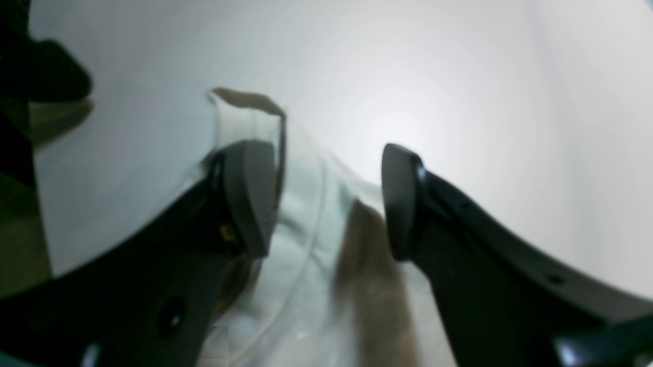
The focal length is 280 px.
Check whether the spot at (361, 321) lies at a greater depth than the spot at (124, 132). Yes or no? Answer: No
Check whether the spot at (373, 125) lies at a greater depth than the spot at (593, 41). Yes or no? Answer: No
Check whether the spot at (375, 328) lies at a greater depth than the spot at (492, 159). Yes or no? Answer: No
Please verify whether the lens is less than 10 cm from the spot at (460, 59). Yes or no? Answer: No
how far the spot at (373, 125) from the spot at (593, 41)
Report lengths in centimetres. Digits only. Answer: 22.3
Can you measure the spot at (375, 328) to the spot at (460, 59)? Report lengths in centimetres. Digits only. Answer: 21.3
